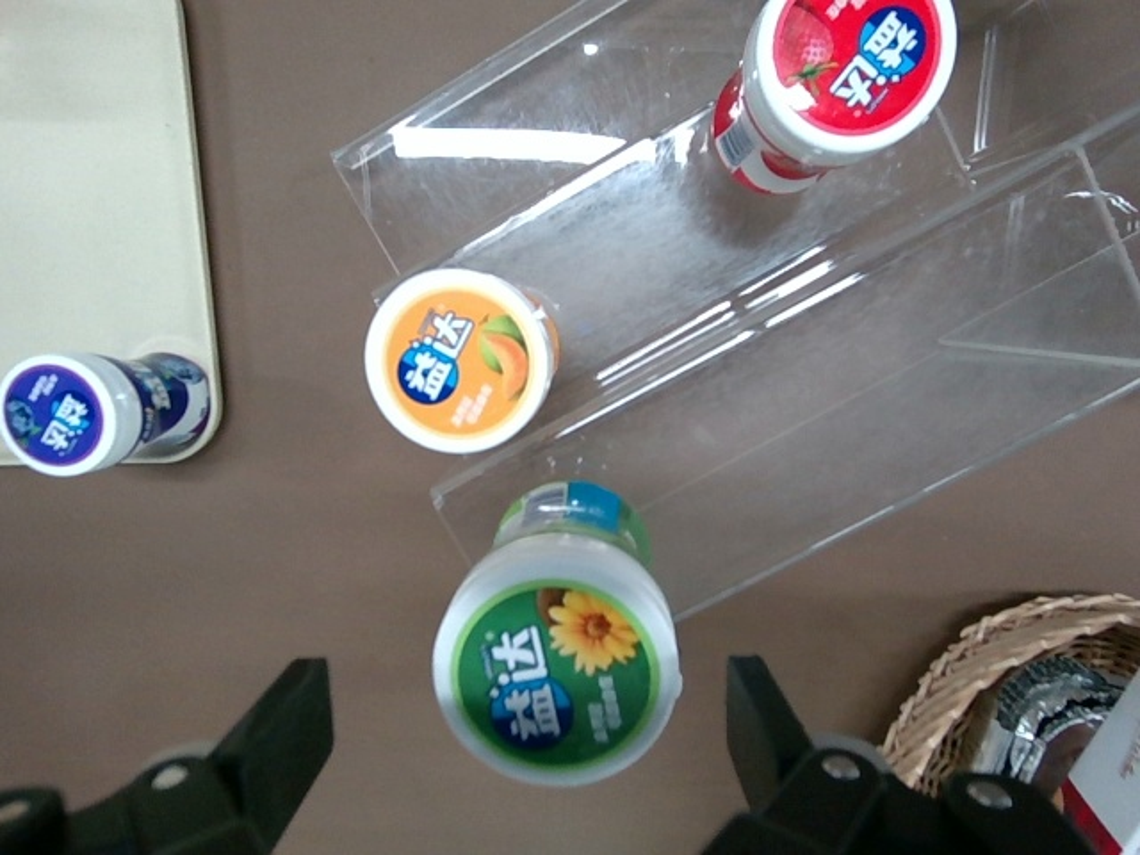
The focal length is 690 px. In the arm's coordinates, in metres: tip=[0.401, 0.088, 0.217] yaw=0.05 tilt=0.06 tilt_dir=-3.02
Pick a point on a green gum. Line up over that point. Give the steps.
Green gum: at (554, 663)
Spot straight below the gripper: (534, 664)
Gap right in the image ≈ 0.006 m
Gap up in the image ≈ 0.004 m
Image right, in the arm's axes = (cos(yaw), sin(yaw)) = (cos(0.05), sin(0.05)) = (0.999, 0.050)
Image up, in the arm's axes = (-sin(yaw), cos(yaw)) = (-0.050, 0.999)
Move = gap right * image right + gap up * image up = 0.006 * (0.999, 0.050) + 0.004 * (-0.050, 0.999) = (0.006, 0.004) m
New position = tip + move = (0.401, 0.088) + (0.006, 0.004) = (0.407, 0.092) m
Distance to move = sqrt(0.006^2 + 0.004^2) = 0.007 m
Lined up already (within 0.02 m)? 0.007 < 0.02, so yes
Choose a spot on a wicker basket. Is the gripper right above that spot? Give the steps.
Wicker basket: at (975, 670)
Spot straight below the gripper: (534, 664)
Gap right in the image ≈ 0.192 m
Gap up in the image ≈ -0.091 m
Image right, in the arm's axes = (cos(yaw), sin(yaw)) = (cos(0.05), sin(0.05)) = (0.999, 0.050)
Image up, in the arm's axes = (-sin(yaw), cos(yaw)) = (-0.050, 0.999)
Move = gap right * image right + gap up * image up = 0.192 * (0.999, 0.050) + (-0.091) * (-0.050, 0.999) = (0.196, -0.081) m
New position = tip + move = (0.401, 0.088) + (0.196, -0.081) = (0.597, 0.007) m
Distance to move = sqrt(0.196^2 + (-0.081)^2) = 0.212 m
Lined up (within 0.02 m)? 0.212 >= 0.02, so no
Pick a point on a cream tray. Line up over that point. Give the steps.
Cream tray: at (98, 177)
Spot straight below the gripper: (534, 664)
Gap right in the image ≈ -0.259 m
Gap up in the image ≈ 0.163 m
Image right, in the arm's axes = (cos(yaw), sin(yaw)) = (cos(0.05), sin(0.05)) = (0.999, 0.050)
Image up, in the arm's axes = (-sin(yaw), cos(yaw)) = (-0.050, 0.999)
Move = gap right * image right + gap up * image up = -0.259 * (0.999, 0.050) + 0.163 * (-0.050, 0.999) = (-0.267, 0.150) m
New position = tip + move = (0.401, 0.088) + (-0.267, 0.150) = (0.134, 0.238) m
Distance to move = sqrt((-0.267)^2 + 0.150^2) = 0.306 m
Lined up already (within 0.02 m)? 0.306 >= 0.02, so no
